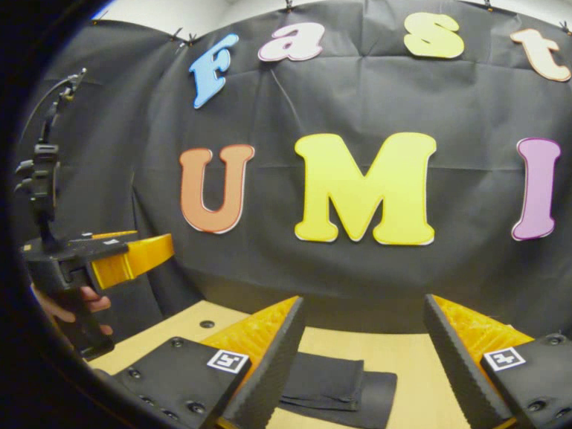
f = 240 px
Operator: how far is it the pale wooden table at [406, 375] to the point at [215, 264]
(A) 108.3 cm (B) 64.3 cm (C) 182.3 cm
Robot: B
Operator: Range to the pale wooden table at [406, 375]?
(A) 39.1 cm (B) 11.7 cm (C) 21.4 cm (D) 71.5 cm
Robot: A
Operator: Please determine how far apart the point at [368, 159] and the point at [366, 112] are.
(A) 29.1 cm (B) 13.8 cm (C) 20.1 cm
Robot: B
Operator: Please tell me the depth of the point at [368, 159] as seen from the camera.
(A) 516.0 cm (B) 110.0 cm (C) 238.2 cm (D) 50.8 cm
Robot: D
Operator: Please compute the straight-line distance between the point at [499, 49] and the point at [528, 97].
(A) 42.1 cm (B) 5.8 cm (C) 21.7 cm (D) 11.2 cm
Robot: C
Operator: Distance of the point at [215, 264] from camera < 100 cm?
(A) Yes (B) No
Robot: A
Operator: How much more depth does the point at [252, 73] have than the point at [366, 112]?
(A) 13.1 cm (B) 7.5 cm
Robot: A
